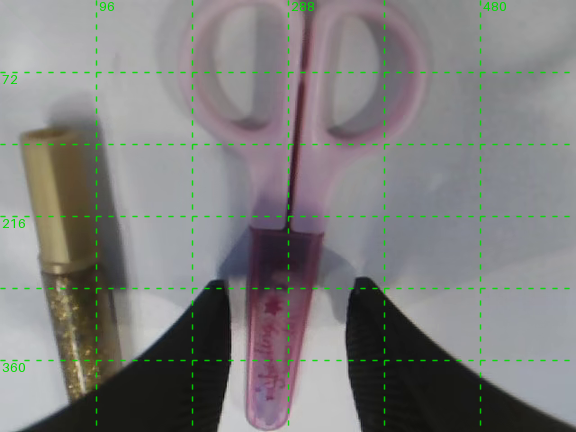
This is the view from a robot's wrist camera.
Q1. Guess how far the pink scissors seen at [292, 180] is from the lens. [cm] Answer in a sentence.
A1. The pink scissors seen at [292, 180] sit about 10.9 centimeters away.

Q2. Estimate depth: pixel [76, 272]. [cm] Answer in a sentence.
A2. That's 10.6 centimeters.

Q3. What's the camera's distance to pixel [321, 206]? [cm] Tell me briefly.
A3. About 10.9 centimeters.

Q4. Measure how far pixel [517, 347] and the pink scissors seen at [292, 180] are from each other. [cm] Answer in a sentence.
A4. It comes to 8.3 centimeters.

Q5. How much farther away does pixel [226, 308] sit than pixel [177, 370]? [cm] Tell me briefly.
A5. Looks like 3.3 centimeters.

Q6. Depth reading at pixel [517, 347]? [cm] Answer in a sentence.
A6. I'd estimate 12.9 centimeters.

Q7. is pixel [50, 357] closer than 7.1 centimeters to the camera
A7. No

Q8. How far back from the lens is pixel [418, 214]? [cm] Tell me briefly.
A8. 11.2 centimeters.

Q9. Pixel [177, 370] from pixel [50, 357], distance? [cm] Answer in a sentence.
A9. It's about 7.7 centimeters.

